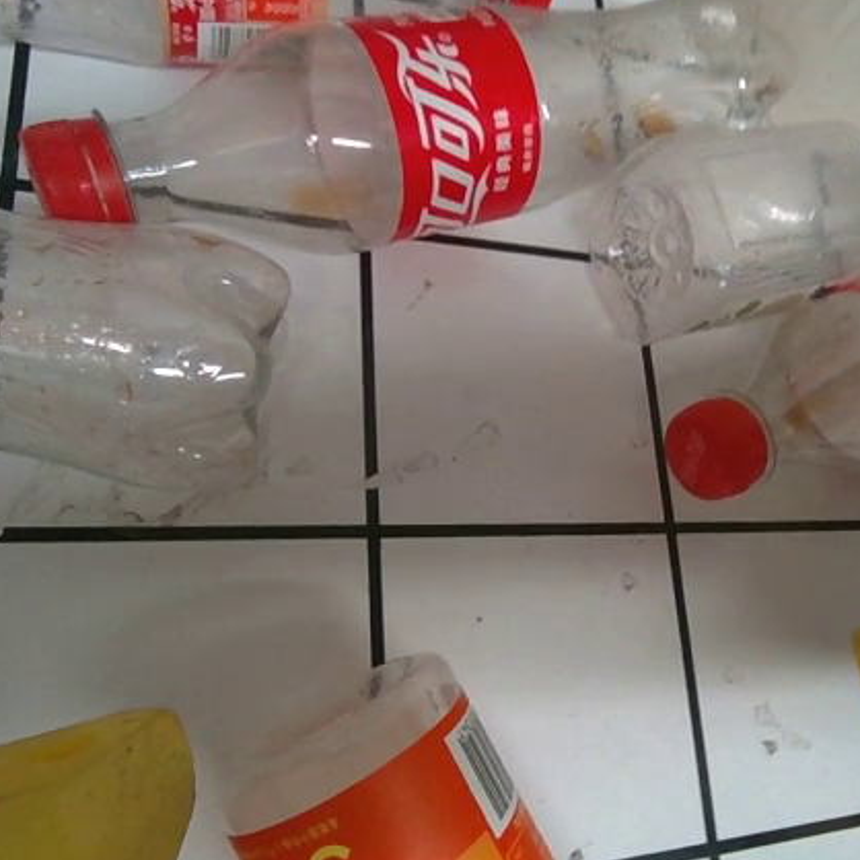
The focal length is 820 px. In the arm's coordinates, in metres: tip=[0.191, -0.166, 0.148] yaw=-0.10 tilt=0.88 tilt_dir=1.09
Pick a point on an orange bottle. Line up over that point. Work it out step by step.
Orange bottle: pixel (387, 821)
Spot straight below the gripper: (397, 745)
Error right in the image ≈ -0.001 m
Error up in the image ≈ -0.014 m
Image right, in the arm's axes = (cos(yaw), sin(yaw)) = (cos(-0.10), sin(-0.10)) = (0.995, -0.100)
Image up, in the arm's axes = (-sin(yaw), cos(yaw)) = (0.100, 0.995)
Move = error right * image right + error up * image up = -0.001 * (0.995, -0.100) + (-0.014) * (0.100, 0.995) = (-0.002, -0.014) m
Target = tip + move = (0.191, -0.166) + (-0.002, -0.014) = (0.189, -0.180) m
Distance to move = sqrt((-0.002)^2 + (-0.014)^2) = 0.014 m
Lined up already (within 0.02 m)? 0.014 < 0.02, so yes
